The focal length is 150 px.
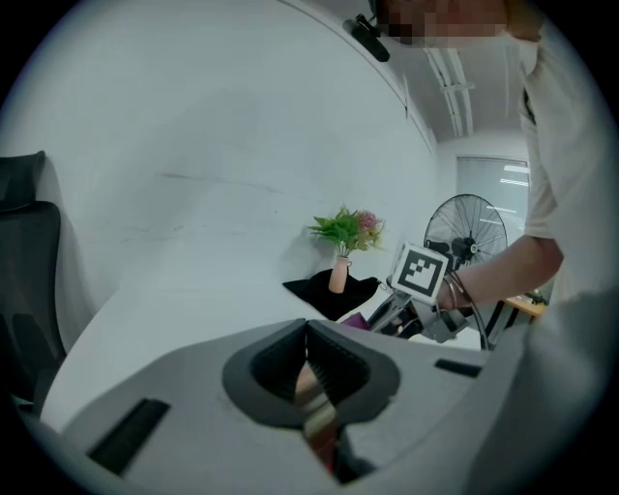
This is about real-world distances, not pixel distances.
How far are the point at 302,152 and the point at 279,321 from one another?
52.3 cm

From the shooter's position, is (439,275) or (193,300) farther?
(193,300)

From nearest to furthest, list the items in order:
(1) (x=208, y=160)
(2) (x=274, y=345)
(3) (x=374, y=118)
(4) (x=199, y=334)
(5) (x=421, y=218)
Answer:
(2) (x=274, y=345), (4) (x=199, y=334), (1) (x=208, y=160), (3) (x=374, y=118), (5) (x=421, y=218)

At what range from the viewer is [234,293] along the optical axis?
0.39 metres

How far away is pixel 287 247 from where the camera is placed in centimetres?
50.4

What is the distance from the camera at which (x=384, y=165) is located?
753 millimetres

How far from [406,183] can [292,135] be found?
1007mm

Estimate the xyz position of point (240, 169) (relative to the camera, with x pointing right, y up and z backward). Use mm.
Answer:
(-196, 221, -359)

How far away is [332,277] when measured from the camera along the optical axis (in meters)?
0.53

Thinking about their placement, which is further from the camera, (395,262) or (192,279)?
(395,262)

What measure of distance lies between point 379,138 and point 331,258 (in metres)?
0.75

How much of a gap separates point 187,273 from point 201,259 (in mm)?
58

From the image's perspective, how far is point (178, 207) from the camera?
29.1 cm

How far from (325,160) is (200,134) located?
1.393ft

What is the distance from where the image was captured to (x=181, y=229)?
1.008 ft

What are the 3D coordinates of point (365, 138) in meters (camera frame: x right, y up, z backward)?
(0.279, 0.557, -0.614)

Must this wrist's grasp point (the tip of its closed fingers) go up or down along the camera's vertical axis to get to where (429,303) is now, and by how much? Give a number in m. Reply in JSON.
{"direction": "down", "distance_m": 0.021}

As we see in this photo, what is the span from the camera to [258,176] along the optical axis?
1.292ft

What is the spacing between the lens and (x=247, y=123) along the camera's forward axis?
0.33 meters

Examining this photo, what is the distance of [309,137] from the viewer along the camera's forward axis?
452 mm

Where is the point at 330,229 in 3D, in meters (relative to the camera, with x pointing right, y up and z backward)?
(0.065, 0.060, -0.465)

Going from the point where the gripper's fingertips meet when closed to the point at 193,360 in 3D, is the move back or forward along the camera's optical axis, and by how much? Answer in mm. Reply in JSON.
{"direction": "back", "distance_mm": 65}

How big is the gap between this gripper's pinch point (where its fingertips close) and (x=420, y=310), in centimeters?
15.3

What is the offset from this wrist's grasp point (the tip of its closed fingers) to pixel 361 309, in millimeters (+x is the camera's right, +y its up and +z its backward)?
(152, -140, -312)

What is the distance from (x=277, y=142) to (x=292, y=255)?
38.5 cm

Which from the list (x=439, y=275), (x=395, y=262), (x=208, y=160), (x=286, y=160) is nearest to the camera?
(x=439, y=275)
